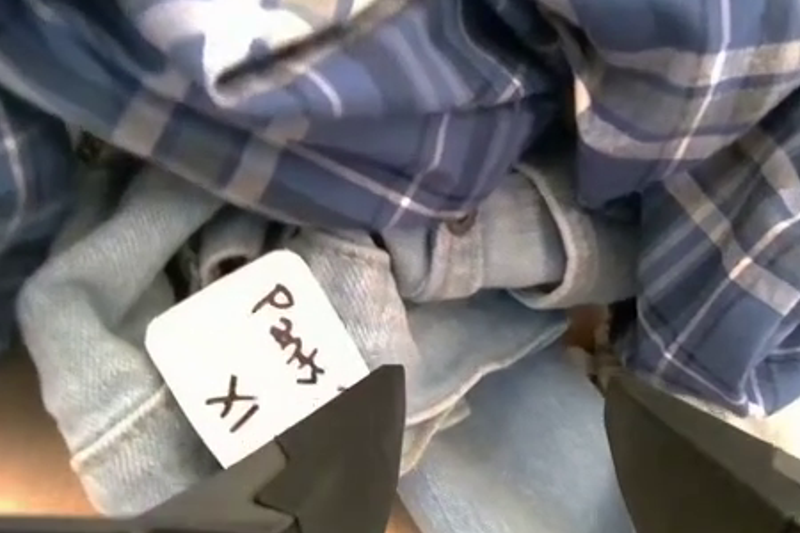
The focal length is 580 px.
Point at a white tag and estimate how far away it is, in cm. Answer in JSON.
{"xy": [260, 368], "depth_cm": 12.1}
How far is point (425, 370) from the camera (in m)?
0.165
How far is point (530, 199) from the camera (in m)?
0.148
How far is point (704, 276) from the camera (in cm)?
14.2
